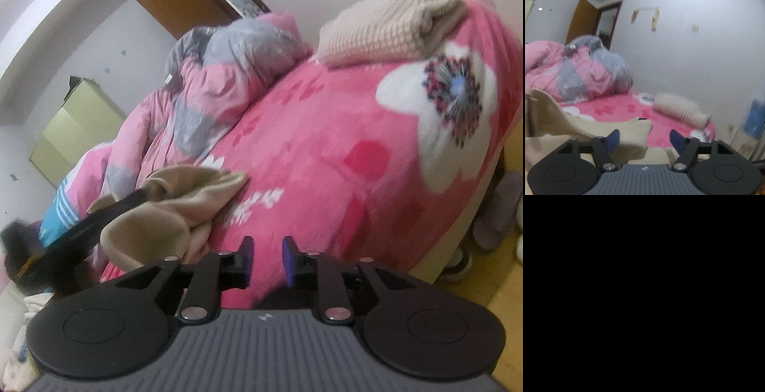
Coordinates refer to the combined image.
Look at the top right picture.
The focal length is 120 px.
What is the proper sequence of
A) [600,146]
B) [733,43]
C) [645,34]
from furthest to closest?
[645,34] > [733,43] > [600,146]

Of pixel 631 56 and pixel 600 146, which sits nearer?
pixel 600 146

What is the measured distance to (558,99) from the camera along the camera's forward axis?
453 mm

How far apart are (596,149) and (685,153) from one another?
0.065 metres

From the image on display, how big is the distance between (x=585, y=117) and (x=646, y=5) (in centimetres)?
205.4

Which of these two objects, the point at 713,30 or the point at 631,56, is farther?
the point at 631,56

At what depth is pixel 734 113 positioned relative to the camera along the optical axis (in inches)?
45.26

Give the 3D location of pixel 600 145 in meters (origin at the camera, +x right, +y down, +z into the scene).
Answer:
(-0.036, 0.038, 0.085)

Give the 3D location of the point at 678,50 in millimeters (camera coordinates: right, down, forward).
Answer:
(446, -623, 1462)

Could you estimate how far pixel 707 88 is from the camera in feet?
4.311

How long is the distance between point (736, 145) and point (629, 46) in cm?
208.6

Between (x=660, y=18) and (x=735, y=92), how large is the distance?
1.458 m

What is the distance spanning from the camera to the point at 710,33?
1.201 m

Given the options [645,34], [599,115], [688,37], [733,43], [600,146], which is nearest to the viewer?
[600,146]

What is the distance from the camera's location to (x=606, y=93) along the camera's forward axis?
0.710 meters

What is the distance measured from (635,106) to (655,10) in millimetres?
1705

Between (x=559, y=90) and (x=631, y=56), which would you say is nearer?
(x=559, y=90)

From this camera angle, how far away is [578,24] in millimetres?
1894

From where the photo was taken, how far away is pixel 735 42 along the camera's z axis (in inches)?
40.87

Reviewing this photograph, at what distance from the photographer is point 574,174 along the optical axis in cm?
4.6

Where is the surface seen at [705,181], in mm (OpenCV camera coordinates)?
(31, 42, 43)

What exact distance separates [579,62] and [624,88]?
0.362m

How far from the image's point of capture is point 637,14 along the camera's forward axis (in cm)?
171.6
